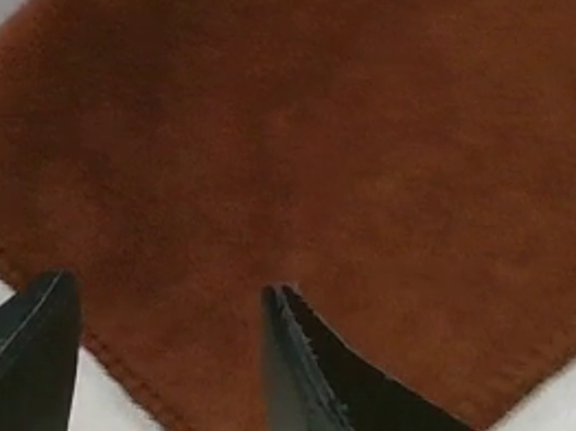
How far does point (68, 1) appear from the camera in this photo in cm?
15.8

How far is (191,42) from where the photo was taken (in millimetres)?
166

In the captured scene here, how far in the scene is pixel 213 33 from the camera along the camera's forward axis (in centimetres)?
16.6

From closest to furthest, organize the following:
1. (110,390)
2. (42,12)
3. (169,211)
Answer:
(42,12) → (169,211) → (110,390)

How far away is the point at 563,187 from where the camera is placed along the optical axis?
0.640ft

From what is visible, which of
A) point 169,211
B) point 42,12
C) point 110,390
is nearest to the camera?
point 42,12

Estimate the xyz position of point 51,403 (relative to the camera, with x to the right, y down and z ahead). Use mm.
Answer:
(-35, 28, 125)

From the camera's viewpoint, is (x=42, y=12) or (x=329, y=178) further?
(x=329, y=178)

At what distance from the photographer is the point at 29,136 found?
0.543 ft

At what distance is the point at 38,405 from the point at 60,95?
0.070 meters

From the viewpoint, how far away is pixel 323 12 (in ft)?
0.553

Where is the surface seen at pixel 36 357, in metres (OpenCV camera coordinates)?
(-0.034, 0.019, 0.113)

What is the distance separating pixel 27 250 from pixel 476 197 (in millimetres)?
98

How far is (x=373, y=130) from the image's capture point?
7.18 inches

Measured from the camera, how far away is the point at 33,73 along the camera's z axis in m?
0.161

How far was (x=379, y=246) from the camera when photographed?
7.67 inches

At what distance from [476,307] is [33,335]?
0.408 feet

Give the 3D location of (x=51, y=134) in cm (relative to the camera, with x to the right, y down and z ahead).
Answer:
(-4.7, -1.6, 16.6)

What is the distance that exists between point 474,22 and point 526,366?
0.299 ft

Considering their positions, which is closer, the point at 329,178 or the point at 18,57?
the point at 18,57

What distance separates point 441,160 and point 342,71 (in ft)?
0.101

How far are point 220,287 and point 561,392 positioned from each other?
10.2 cm

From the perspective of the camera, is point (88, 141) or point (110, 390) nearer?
point (88, 141)
